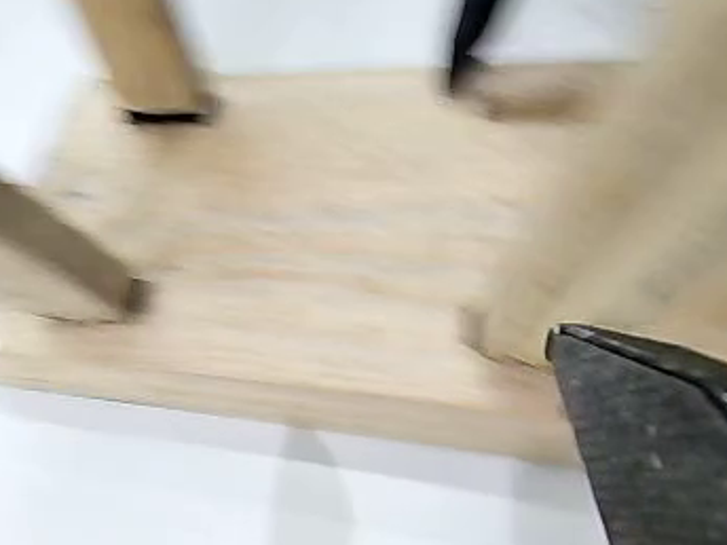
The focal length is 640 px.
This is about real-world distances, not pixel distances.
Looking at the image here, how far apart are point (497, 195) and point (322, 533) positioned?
0.112 m

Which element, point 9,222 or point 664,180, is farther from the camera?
point 9,222

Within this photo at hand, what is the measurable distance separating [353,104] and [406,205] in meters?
0.052

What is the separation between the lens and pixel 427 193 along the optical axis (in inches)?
8.06

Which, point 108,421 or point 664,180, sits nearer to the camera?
point 664,180

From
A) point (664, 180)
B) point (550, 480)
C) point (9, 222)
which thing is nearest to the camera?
point (664, 180)

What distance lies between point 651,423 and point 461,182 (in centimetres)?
13.8

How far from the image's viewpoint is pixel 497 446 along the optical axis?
0.582 ft

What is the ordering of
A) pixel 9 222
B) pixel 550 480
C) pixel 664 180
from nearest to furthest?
pixel 664 180 < pixel 9 222 < pixel 550 480

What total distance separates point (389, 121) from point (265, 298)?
0.080 meters

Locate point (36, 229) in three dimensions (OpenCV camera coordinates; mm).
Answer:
(-79, -11, 147)

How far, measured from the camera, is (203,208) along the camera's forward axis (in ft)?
0.689

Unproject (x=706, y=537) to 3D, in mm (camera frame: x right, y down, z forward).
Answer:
(34, 27, 67)

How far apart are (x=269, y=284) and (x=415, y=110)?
84mm

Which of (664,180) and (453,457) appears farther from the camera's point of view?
(453,457)

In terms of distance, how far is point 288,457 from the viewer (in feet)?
0.607

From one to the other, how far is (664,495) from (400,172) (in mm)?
150

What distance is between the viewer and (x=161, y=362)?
6.97 inches

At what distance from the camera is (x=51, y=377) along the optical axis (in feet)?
0.620

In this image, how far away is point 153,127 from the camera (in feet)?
0.776

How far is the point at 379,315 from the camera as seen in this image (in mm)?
180

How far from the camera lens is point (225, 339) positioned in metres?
0.179

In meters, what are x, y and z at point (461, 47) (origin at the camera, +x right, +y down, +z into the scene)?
(0.031, -0.074, 0.220)
